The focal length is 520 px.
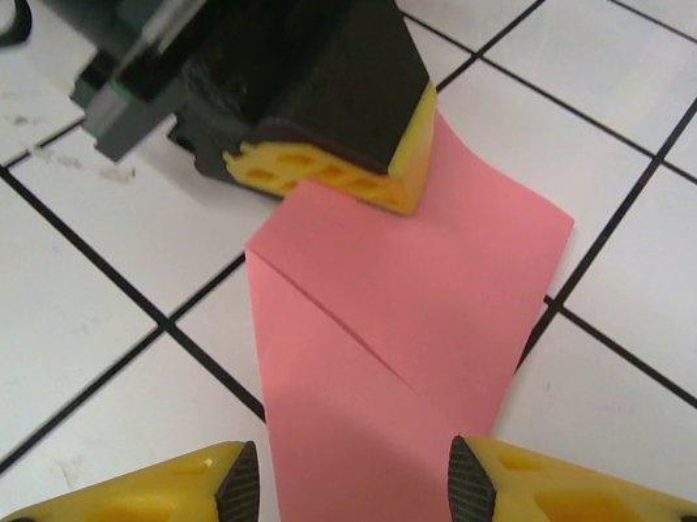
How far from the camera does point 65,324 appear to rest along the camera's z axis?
17.3 cm

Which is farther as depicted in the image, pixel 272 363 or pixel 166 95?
pixel 272 363

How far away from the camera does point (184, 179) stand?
20.9cm

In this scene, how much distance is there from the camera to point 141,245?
19.2 centimetres

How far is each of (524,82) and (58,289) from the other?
0.745 ft

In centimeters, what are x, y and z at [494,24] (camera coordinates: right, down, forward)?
(7.8, -12.7, 28.0)

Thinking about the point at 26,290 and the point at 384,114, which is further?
the point at 26,290

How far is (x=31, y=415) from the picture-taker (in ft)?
0.515

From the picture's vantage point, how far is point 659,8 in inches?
11.82

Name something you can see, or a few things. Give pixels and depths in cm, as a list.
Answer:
- paper [377, 265]: 18.2 cm

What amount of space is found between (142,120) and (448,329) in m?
0.117

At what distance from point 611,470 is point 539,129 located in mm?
150

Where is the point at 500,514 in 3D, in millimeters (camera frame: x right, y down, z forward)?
(20, 34, 67)

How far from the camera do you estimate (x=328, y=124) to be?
125 mm

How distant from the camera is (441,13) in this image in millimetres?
280

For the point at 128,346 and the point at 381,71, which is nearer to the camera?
the point at 381,71

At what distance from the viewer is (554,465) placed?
0.250ft

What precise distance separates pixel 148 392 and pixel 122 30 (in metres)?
0.107
